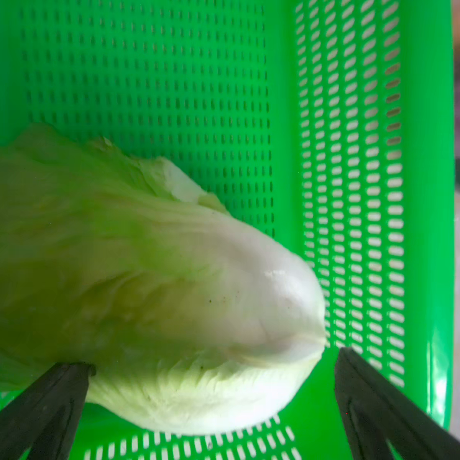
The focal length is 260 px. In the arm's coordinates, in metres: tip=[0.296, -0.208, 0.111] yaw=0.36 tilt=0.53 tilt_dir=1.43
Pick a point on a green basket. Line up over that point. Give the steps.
Green basket: at (292, 99)
Spot straight below the gripper: (205, 365)
Offset right in the image ≈ 0.093 m
Offset up in the image ≈ 0.136 m
Image right, in the arm's axes = (cos(yaw), sin(yaw)) = (cos(0.36), sin(0.36)) = (0.936, 0.352)
Image up, in the arm's axes = (-sin(yaw), cos(yaw)) = (-0.352, 0.936)
Move = offset right × image right + offset up × image up = 0.093 × (0.936, 0.352) + 0.136 × (-0.352, 0.936) = (0.039, 0.160) m
Target = tip + move = (0.296, -0.208) + (0.039, 0.160) = (0.335, -0.048) m
Length of the move = √(0.039² + 0.160²) = 0.165 m
Lined up before the move (within 0.02 m)? 0.165 ≥ 0.02, so no
